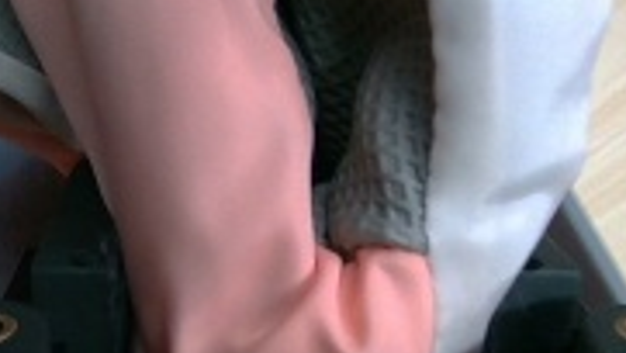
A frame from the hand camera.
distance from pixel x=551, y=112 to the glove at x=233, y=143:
3 cm.
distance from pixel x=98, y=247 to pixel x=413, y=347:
3 cm.
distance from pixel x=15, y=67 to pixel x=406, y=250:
5 cm.
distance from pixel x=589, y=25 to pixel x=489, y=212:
2 cm.
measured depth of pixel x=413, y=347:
7 cm.
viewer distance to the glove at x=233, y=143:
7 cm.
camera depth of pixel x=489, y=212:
7 cm.
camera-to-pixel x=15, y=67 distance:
8 cm.
